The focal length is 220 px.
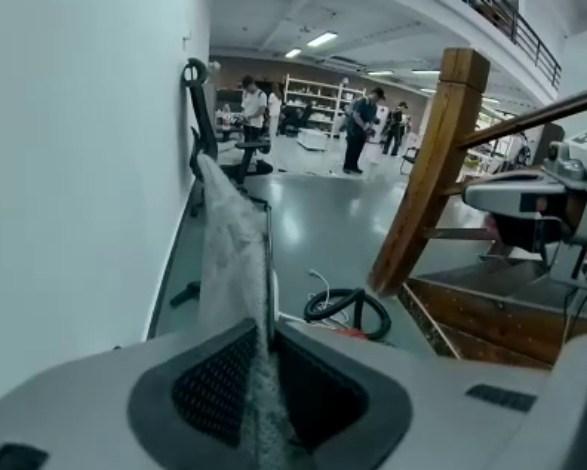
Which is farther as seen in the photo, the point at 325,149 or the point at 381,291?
the point at 325,149

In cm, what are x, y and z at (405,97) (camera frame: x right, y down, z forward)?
(265.2, -307.8, 438.8)

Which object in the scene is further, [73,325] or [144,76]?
[144,76]

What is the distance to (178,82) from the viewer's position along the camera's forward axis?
1.10m

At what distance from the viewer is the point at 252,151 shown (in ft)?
4.64

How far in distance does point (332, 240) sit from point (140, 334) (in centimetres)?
146.0

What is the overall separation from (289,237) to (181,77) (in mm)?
1394

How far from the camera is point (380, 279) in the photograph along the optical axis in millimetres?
1321

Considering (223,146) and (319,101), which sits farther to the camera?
(319,101)

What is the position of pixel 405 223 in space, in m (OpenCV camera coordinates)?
(0.573, -0.054, 1.103)

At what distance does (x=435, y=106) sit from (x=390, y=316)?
1101 millimetres

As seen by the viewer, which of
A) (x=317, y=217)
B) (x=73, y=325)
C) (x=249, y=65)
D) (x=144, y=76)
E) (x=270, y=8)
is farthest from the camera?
(x=249, y=65)

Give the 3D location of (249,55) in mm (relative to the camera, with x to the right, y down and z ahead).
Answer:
(-885, -4046, 4066)

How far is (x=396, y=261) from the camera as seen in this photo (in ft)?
3.88

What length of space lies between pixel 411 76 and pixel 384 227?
4373 millimetres

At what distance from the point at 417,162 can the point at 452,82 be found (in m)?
0.39

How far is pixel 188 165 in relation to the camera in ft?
5.65

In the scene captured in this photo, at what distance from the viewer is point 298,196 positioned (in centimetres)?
241.3

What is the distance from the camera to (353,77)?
4294mm

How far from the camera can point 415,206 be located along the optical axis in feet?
3.37

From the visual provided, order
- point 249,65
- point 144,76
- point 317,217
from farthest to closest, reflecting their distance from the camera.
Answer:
1. point 249,65
2. point 317,217
3. point 144,76

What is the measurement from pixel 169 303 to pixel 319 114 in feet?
16.00

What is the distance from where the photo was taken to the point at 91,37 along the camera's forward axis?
25.4 cm
